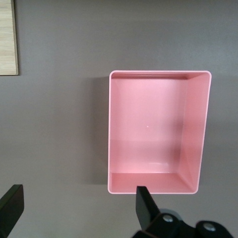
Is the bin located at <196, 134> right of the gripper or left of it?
right
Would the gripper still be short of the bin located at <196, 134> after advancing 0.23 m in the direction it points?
Yes.
